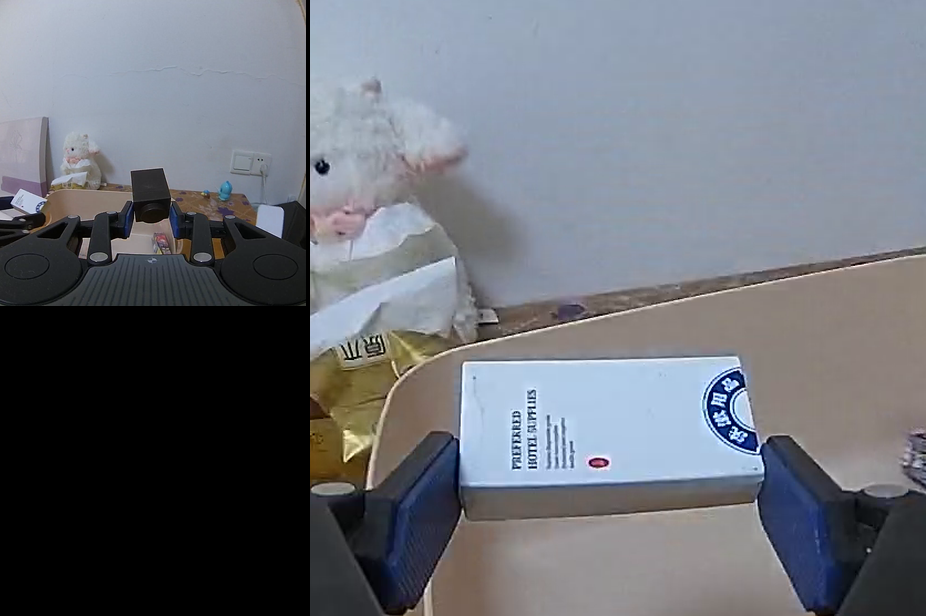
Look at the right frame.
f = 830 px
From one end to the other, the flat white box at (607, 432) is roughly 5 cm.
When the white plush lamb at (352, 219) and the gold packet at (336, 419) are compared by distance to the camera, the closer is the gold packet.
